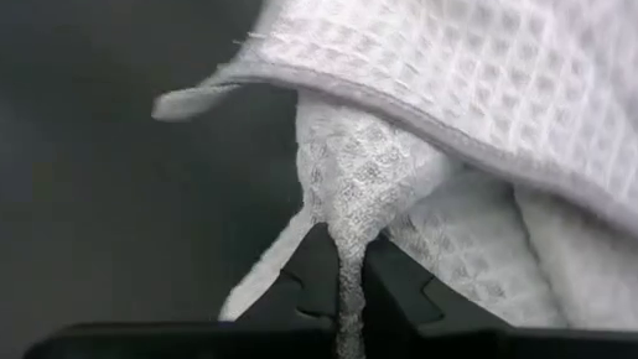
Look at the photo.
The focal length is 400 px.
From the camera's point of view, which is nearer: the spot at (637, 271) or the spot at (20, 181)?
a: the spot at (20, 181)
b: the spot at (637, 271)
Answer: b
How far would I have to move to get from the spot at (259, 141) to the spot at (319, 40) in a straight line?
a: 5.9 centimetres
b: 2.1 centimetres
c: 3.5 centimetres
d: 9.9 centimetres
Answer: a
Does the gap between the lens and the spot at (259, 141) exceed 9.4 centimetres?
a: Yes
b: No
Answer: a
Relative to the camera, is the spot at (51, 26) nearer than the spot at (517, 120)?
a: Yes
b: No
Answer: b
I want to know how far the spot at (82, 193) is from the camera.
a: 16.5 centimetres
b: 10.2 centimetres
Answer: a
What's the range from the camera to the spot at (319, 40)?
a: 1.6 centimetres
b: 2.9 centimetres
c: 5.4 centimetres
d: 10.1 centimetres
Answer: d
